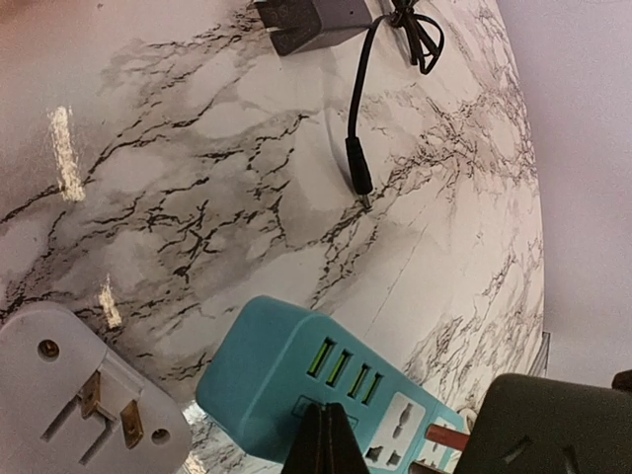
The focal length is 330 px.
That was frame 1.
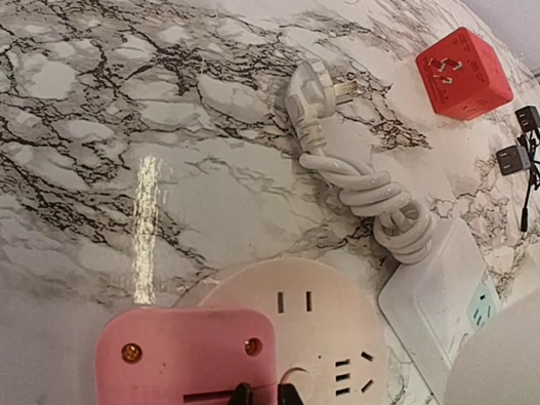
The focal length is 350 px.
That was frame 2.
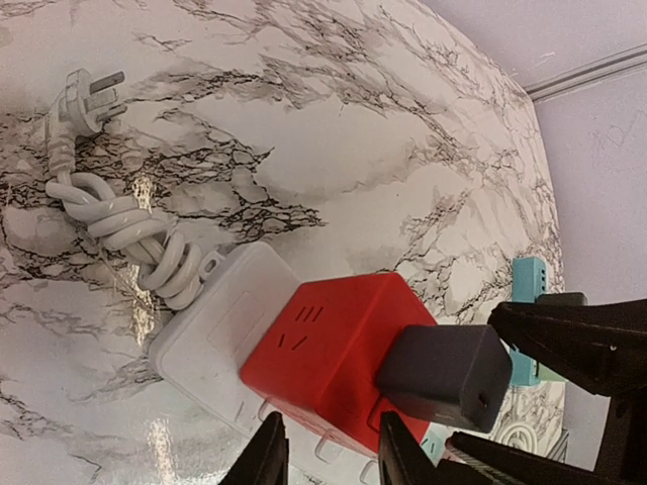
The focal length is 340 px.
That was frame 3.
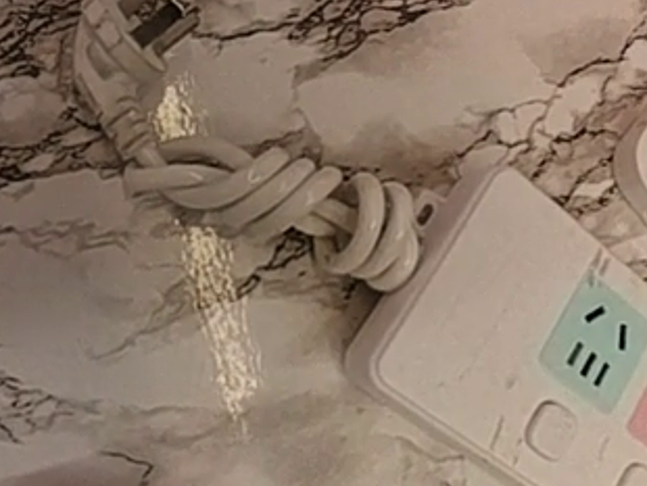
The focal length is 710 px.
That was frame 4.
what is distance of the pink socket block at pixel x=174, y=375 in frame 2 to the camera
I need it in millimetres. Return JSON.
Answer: {"value_mm": 84}
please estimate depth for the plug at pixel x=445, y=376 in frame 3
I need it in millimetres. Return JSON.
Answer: {"value_mm": 89}
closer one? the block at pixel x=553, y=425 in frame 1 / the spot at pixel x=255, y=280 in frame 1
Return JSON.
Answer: {"value": "block at pixel x=553, y=425 in frame 1"}
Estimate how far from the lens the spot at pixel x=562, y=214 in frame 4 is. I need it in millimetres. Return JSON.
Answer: {"value_mm": 209}
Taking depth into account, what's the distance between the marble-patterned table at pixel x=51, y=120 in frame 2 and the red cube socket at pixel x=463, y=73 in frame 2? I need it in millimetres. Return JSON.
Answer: {"value_mm": 283}
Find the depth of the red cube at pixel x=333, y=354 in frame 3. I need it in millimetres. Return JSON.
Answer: {"value_mm": 108}
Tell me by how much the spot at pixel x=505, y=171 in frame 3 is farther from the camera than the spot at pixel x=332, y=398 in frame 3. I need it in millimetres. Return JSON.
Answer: {"value_mm": 316}
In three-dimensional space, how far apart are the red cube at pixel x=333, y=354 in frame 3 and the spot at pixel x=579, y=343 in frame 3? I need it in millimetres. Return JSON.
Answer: {"value_mm": 97}
